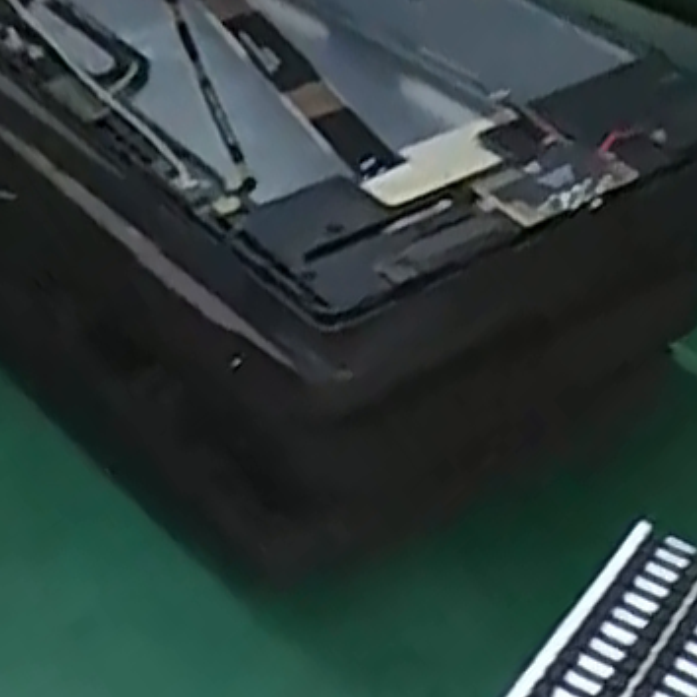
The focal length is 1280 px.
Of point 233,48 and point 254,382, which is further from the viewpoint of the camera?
point 233,48

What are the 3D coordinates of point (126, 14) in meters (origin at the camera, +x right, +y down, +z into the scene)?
(-0.063, -0.095, 0.379)

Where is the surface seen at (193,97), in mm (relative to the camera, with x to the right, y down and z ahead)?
(-40, -65, 343)

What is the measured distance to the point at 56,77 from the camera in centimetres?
35.0

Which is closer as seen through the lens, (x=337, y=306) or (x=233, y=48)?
(x=337, y=306)

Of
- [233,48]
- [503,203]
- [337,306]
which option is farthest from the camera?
[233,48]

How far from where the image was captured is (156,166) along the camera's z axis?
315 mm

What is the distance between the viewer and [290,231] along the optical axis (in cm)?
29.1

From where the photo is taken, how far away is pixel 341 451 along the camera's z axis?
301 millimetres

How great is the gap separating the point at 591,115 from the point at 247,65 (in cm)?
9.6

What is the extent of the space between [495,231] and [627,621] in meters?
0.113

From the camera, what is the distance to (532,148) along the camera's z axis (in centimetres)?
32.0

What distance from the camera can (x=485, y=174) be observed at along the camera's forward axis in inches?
12.21

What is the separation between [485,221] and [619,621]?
0.375 feet

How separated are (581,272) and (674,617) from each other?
9.5 cm

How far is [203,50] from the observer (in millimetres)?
366

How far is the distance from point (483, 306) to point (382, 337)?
1.15 inches

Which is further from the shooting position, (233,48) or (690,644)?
(233,48)

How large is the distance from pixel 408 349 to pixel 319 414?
25 millimetres

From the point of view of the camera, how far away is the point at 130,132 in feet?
1.078

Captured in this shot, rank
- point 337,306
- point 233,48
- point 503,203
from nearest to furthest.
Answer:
point 337,306 → point 503,203 → point 233,48

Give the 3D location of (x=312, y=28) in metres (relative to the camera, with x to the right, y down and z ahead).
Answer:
(-0.011, -0.096, 0.396)

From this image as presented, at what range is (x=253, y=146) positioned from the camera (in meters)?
0.326
